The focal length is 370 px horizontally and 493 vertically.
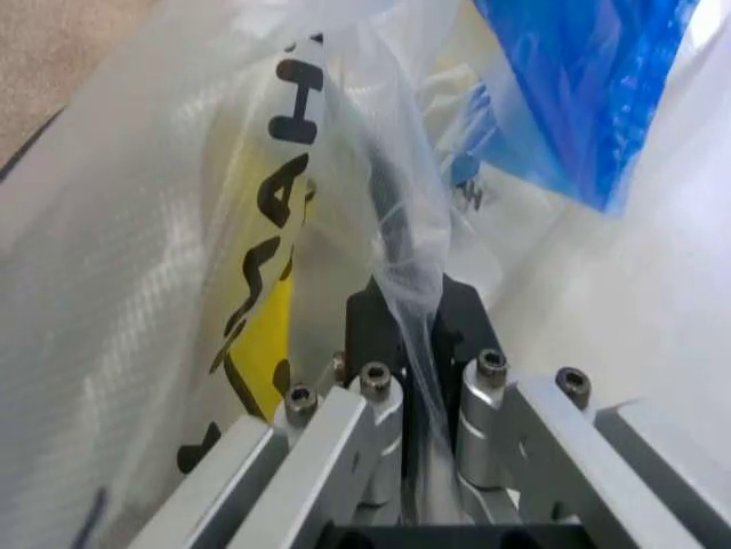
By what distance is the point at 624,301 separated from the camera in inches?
13.42

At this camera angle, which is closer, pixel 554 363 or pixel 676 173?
pixel 676 173

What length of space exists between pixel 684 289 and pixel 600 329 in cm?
7.2

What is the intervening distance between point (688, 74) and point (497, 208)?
0.531 feet

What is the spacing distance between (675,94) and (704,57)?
0.022 meters

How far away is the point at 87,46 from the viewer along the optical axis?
0.691 m

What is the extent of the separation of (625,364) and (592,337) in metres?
0.032

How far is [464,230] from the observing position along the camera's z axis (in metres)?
0.399

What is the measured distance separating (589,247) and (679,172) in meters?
0.081

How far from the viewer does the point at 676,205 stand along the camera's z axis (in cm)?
30.0

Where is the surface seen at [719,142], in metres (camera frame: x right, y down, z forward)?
(0.271, -0.076, 0.276)

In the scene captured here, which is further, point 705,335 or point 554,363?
point 554,363

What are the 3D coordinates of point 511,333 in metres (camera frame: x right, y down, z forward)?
(0.174, 0.050, 0.428)

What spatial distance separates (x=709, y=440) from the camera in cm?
31.5

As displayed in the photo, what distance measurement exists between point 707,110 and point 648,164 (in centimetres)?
4.4

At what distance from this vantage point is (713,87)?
272mm

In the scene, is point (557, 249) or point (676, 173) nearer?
point (676, 173)

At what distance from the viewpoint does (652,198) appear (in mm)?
310

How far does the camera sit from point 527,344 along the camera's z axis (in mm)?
418

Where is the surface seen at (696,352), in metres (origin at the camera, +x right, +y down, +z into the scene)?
(0.286, 0.049, 0.310)

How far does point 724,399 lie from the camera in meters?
0.303
